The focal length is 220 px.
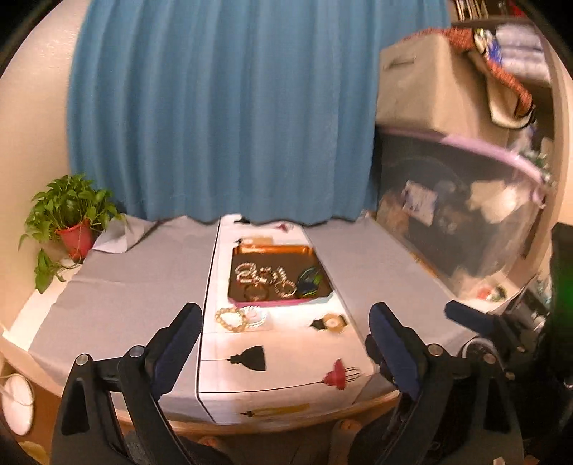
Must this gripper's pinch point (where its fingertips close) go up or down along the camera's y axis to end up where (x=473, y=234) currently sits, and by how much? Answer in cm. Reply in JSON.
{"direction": "up", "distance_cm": 5.6}

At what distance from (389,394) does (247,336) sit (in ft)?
1.337

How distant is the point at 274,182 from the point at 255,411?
0.699m

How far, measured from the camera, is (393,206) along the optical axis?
0.800 metres

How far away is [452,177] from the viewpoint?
47.0 cm

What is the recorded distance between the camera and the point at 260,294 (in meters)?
0.514

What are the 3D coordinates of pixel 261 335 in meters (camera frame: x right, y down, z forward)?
(-0.046, 0.184, 0.409)

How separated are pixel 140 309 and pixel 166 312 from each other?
72mm

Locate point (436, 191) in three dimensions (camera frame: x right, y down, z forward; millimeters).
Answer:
(464, -156, 547)

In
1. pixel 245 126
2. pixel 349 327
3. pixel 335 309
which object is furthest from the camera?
pixel 245 126

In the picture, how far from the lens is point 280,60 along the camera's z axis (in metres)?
0.547

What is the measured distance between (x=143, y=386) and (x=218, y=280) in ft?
1.681

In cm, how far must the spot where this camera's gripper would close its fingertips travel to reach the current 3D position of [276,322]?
33.8

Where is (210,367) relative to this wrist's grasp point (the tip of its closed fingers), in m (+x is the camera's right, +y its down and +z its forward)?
(-0.132, 0.187, 0.199)

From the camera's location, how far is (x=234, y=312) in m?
0.454

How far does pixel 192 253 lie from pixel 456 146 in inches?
32.96

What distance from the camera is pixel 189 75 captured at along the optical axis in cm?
55.8

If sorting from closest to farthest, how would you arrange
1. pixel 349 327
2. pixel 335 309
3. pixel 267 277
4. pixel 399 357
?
pixel 399 357 → pixel 349 327 → pixel 335 309 → pixel 267 277

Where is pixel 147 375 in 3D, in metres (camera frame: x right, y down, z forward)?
(-0.052, 0.051, 0.060)

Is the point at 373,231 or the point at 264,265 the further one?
the point at 373,231

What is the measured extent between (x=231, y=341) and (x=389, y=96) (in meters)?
0.850

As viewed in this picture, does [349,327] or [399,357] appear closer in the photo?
[399,357]

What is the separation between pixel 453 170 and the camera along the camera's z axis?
458mm

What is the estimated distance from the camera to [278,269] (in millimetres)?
605

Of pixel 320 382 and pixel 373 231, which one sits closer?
pixel 320 382

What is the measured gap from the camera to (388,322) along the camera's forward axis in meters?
0.089

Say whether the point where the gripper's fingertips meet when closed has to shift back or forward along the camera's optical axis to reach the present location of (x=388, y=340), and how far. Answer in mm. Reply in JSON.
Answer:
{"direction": "back", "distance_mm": 44}
